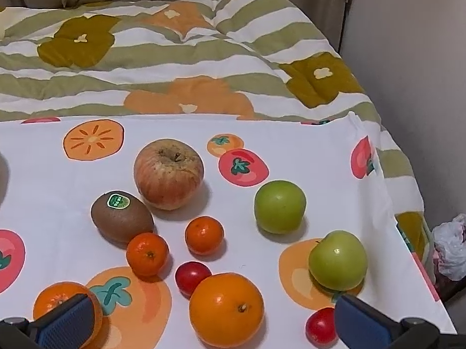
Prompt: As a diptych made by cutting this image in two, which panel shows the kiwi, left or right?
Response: Left

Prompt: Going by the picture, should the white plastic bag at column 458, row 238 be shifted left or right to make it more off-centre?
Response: Right

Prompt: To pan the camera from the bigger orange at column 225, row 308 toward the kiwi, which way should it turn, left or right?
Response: Left

